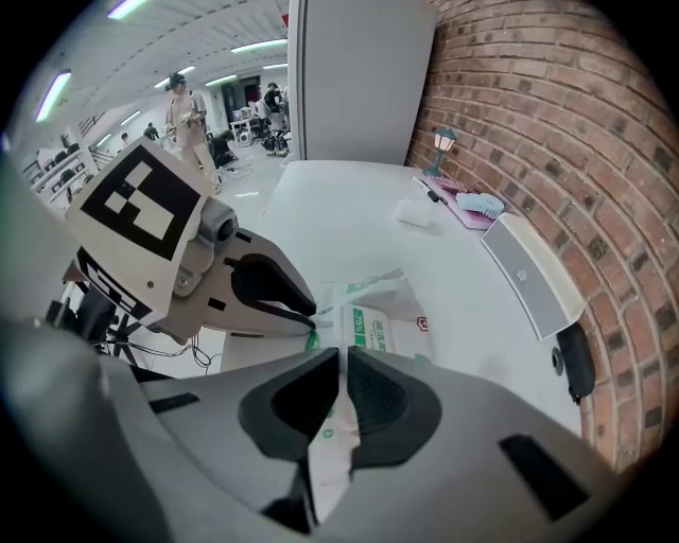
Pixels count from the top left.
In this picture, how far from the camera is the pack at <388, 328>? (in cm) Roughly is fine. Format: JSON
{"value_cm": 15}

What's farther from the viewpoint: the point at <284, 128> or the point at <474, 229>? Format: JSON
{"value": "point at <284, 128>"}

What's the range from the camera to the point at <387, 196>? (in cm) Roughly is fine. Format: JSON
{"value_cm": 37}

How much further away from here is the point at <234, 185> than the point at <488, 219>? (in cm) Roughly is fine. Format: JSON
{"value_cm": 164}

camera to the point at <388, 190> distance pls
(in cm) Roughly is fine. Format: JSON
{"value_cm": 39}

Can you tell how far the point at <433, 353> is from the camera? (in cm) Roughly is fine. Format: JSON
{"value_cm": 16}

